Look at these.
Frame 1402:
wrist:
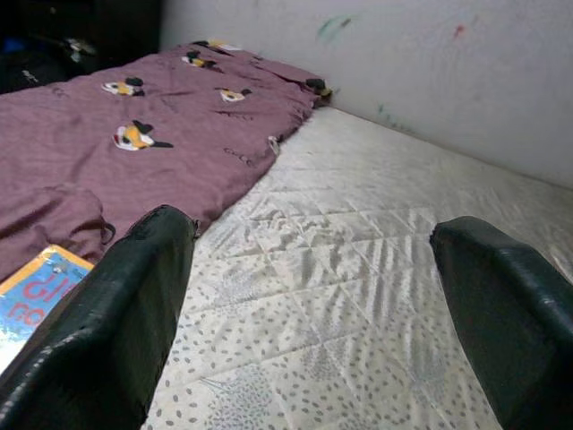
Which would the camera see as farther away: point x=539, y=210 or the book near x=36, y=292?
point x=539, y=210
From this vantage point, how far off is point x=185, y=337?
approximately 0.468 m
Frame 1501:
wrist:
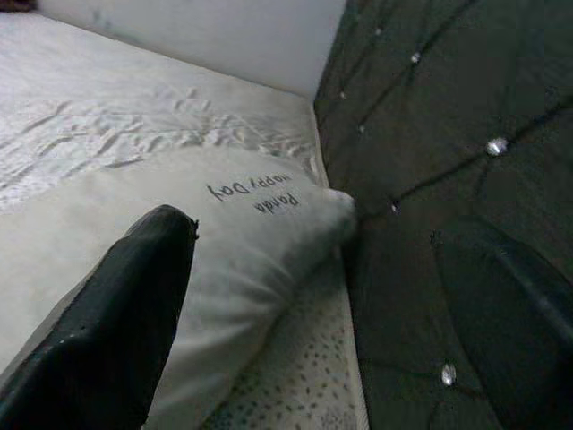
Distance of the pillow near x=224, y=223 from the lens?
approximately 0.416 m
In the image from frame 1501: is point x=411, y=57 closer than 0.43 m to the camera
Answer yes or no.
no
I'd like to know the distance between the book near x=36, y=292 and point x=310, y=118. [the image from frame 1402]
approximately 0.993 m
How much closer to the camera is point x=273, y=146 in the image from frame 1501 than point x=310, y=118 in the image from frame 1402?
0.279 m
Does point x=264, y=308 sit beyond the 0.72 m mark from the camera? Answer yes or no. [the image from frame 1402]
no
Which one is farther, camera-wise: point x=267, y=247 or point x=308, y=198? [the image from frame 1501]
point x=308, y=198
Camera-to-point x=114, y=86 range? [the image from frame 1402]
approximately 1.009 m
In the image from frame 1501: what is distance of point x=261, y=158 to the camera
approximately 0.587 m
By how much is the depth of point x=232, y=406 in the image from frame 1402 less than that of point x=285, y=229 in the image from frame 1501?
0.063 m
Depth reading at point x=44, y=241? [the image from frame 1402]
approximately 0.480 m
